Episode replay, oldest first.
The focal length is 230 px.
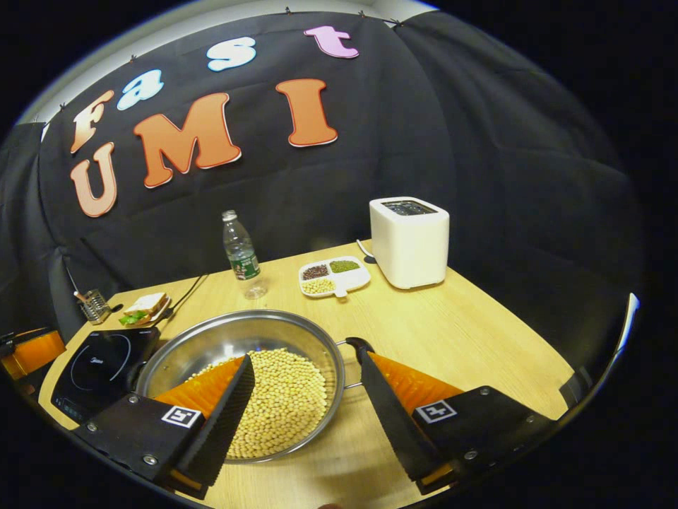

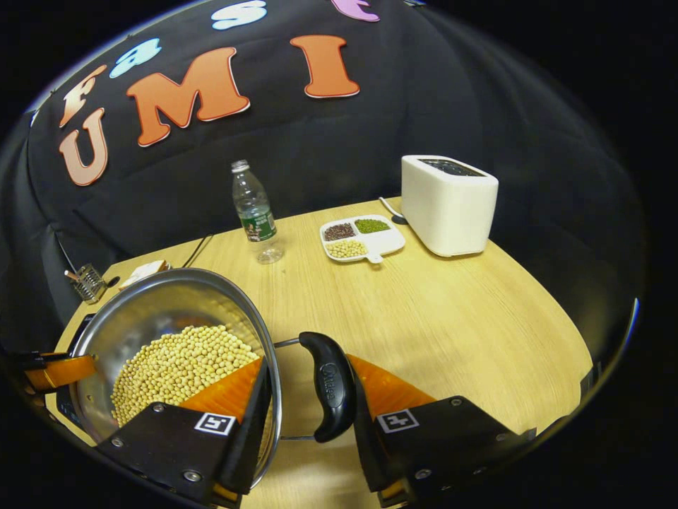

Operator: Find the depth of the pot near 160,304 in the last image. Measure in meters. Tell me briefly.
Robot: 0.191 m, roughly.
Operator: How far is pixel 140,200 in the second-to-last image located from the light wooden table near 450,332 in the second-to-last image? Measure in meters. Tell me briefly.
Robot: Best guess: 0.976 m.
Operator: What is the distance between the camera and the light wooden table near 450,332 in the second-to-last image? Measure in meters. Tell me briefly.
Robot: 0.320 m from the camera.
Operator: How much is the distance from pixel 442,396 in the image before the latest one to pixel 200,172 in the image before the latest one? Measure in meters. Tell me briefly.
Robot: About 0.809 m.
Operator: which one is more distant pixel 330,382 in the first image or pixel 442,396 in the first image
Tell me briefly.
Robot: Pixel 330,382 in the first image is further.
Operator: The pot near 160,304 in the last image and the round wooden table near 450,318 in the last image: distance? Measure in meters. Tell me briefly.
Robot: Roughly 0.372 m.
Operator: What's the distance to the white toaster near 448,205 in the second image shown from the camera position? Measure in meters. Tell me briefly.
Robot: It's roughly 0.323 m from the lens.
